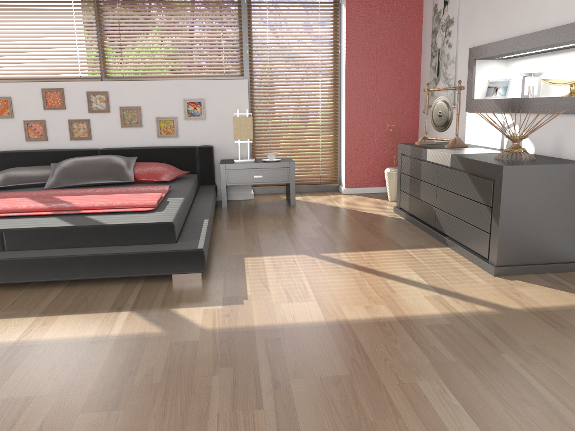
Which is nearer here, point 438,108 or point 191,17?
point 438,108

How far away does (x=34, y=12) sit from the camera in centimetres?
487

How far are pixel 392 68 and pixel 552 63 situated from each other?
190 centimetres

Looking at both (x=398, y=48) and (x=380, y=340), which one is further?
(x=398, y=48)

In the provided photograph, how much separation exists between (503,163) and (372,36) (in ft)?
9.09

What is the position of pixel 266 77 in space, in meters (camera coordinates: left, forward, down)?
(0.22, 5.19, -1.44)

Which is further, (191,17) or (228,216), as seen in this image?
(191,17)

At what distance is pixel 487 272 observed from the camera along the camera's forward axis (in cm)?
280

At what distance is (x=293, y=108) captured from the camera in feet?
17.3

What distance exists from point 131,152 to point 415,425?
3949 mm

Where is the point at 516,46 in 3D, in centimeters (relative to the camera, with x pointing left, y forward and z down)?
(-157, 341, -115)

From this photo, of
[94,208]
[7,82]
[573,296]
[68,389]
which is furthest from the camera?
[7,82]

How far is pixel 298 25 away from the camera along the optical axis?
201 inches

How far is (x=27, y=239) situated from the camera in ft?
8.97

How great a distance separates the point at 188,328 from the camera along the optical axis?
2.16 metres

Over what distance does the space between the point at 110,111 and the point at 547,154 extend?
12.5 ft

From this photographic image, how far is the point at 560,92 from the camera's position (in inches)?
133

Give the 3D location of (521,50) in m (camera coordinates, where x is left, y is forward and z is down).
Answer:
(-1.58, 3.35, -1.11)

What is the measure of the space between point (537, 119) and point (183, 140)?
3.16 meters

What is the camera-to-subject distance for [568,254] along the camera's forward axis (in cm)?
278

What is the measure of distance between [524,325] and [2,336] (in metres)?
2.22

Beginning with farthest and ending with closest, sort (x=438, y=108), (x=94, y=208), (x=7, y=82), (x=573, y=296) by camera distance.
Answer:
(x=7, y=82) → (x=438, y=108) → (x=94, y=208) → (x=573, y=296)

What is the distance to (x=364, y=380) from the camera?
1731 mm
